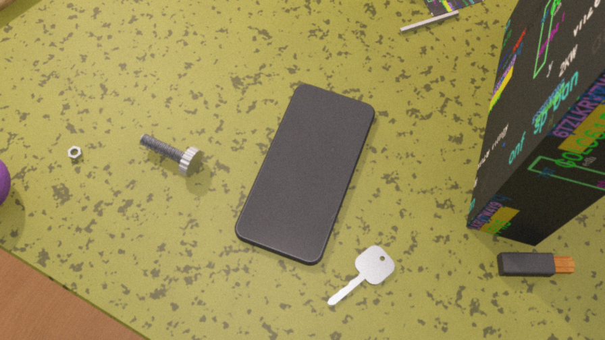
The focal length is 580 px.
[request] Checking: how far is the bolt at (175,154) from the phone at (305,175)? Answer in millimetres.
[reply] Approximately 102 mm
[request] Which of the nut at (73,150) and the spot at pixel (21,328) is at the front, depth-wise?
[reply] The nut at (73,150)
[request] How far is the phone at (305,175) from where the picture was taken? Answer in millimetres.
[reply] Approximately 458 mm
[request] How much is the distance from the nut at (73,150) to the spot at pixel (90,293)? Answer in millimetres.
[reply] Approximately 118 mm
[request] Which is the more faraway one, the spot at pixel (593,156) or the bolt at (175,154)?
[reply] The bolt at (175,154)
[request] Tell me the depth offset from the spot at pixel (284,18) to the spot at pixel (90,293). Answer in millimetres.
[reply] Approximately -100 mm
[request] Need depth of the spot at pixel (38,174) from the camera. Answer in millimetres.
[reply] Approximately 464 mm
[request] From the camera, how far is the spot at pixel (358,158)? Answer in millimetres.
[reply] Approximately 465 mm
